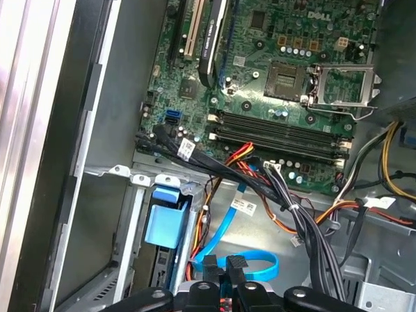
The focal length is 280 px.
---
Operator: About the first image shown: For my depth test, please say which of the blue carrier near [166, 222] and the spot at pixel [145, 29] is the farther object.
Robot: the spot at pixel [145, 29]
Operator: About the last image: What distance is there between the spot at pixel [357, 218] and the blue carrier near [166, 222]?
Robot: 6.7 inches
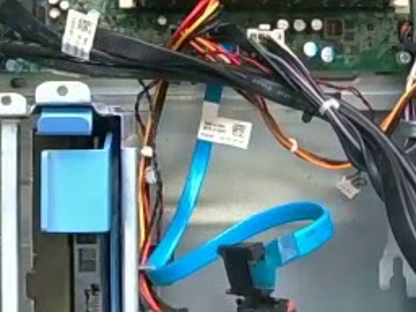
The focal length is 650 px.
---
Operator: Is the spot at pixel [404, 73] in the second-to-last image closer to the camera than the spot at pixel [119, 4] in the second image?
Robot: yes
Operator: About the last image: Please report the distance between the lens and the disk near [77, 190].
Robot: 8.1 inches
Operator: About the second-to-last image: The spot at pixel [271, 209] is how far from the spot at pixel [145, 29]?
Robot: 9.7 inches
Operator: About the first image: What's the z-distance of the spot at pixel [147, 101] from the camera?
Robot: 12.9 inches
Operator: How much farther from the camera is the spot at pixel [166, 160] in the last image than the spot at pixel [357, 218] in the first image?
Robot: 4.6 inches
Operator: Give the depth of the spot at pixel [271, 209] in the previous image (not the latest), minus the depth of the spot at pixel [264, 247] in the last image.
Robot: 5.8 inches
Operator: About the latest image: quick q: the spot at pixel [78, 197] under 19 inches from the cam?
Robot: yes
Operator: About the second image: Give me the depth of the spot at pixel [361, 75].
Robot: 14.1 inches
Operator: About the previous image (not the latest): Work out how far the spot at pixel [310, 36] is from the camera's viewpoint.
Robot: 12.8 inches
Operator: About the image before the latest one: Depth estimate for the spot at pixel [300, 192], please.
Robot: 12.7 inches
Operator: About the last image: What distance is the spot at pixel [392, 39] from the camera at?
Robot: 13.8 inches
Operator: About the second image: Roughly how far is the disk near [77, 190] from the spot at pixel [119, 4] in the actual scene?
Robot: 6.4 inches
